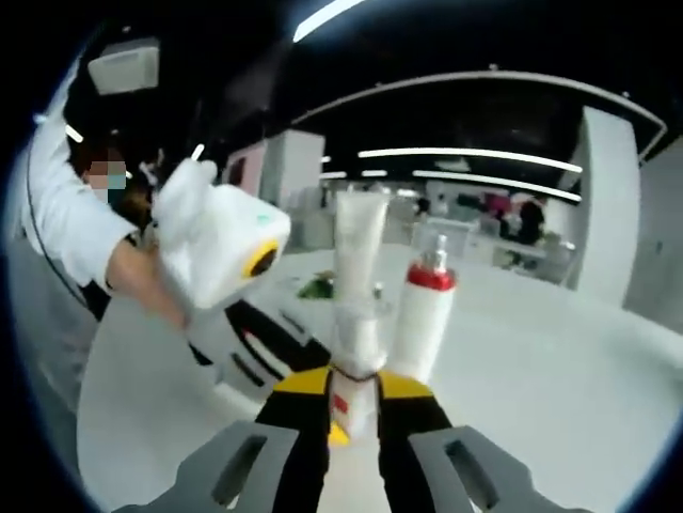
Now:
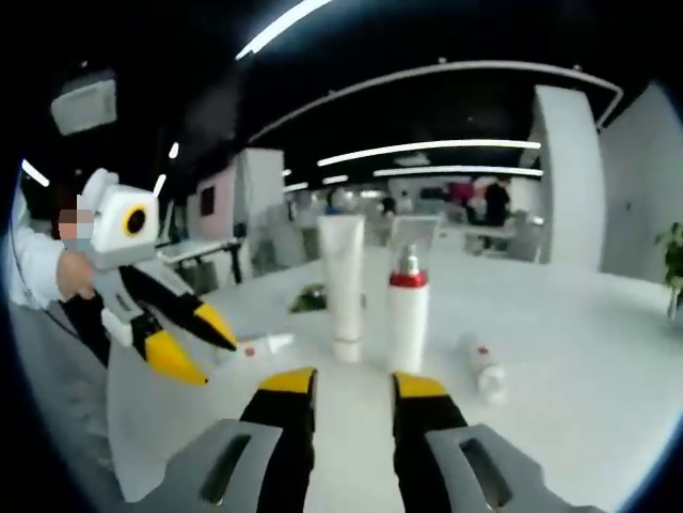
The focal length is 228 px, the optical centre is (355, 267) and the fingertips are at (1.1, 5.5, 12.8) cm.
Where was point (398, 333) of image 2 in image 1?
[411, 335]
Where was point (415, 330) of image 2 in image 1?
[430, 335]
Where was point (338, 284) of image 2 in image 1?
[350, 269]
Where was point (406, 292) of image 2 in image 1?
[425, 292]
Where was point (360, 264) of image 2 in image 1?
[376, 250]
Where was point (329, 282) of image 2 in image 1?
[339, 266]
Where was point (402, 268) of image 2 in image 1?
[425, 263]
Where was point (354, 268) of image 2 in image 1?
[370, 254]
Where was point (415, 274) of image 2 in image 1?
[440, 273]
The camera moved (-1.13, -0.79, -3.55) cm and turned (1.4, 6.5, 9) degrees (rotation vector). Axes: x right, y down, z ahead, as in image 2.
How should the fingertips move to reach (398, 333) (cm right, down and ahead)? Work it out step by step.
Match in image 1: (411, 335)
Lens distortion: small
With the camera's turn undone = (411, 335) rotated by (-1.4, -6.5, -9) degrees = (395, 332)
Disparity in x = 395 − 398 = -3 px, too small to triangulate
Estimated depth ≈ 23.1 cm
Right of the camera ≈ 4.6 cm
Down from the camera ≈ 7.0 cm
Offset = (right, down, depth) − fingertips = (4.6, 7.0, 23.1) − (1.1, 5.5, 12.8) = (3.5, 1.5, 10.3) cm
If I closed now, would that point be between the fingertips? no
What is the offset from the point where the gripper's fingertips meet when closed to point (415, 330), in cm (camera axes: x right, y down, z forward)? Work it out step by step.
Match in image 1: (430, 335)
Lens distortion: small
With the camera's turn undone = (430, 335) rotated by (-1.4, -6.5, -9) degrees = (413, 328)
Disparity in x = 413 − 415 = -2 px, too small to triangulate
Estimated depth ≈ 22.4 cm
Right of the camera ≈ 6.3 cm
Down from the camera ≈ 6.5 cm
Offset = (right, down, depth) − fingertips = (6.3, 6.5, 22.4) − (1.1, 5.5, 12.8) = (5.2, 1.0, 9.6) cm
If I closed now, would that point be between the fingertips? no
